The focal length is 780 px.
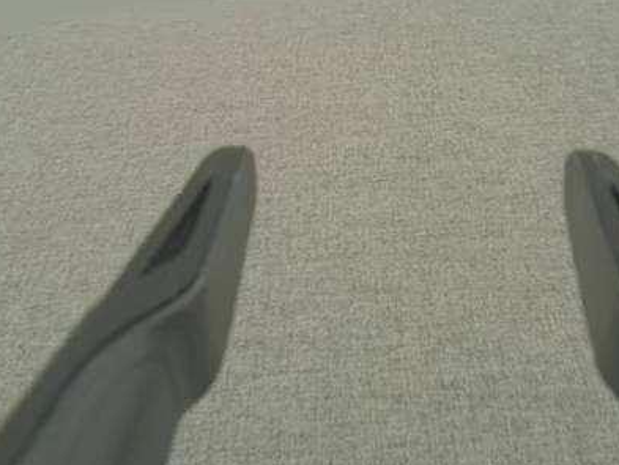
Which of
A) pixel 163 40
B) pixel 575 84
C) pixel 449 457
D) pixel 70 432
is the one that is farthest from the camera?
pixel 163 40

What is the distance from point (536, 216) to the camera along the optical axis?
26.7 cm

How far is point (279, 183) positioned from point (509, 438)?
13.4 centimetres

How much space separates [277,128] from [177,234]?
9.51 inches

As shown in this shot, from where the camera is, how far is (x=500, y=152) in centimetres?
29.4

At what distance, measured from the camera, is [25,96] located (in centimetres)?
38.7

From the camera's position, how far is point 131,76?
1.263ft

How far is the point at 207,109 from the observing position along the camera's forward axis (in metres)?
0.348

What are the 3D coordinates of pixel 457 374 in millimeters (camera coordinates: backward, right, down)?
(-226, 43, 41)

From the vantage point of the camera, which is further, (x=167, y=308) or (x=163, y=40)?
(x=163, y=40)

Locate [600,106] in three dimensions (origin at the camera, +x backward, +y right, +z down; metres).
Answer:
(-0.309, 0.122, -0.052)

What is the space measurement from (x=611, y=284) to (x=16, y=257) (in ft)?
0.825

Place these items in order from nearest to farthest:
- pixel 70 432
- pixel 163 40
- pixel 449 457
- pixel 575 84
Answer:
1. pixel 70 432
2. pixel 449 457
3. pixel 575 84
4. pixel 163 40

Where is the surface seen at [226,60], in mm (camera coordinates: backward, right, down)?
(-385, -41, -87)

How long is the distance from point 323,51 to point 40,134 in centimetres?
13.8

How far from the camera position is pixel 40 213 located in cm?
30.9

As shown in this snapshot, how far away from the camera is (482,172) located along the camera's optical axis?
28.7 centimetres

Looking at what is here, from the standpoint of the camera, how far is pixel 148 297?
82 millimetres

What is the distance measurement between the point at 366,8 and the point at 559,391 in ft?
0.882

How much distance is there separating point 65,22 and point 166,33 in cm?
8.3

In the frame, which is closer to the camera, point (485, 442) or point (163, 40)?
point (485, 442)

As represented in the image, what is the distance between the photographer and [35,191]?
321 millimetres

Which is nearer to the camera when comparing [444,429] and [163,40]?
[444,429]
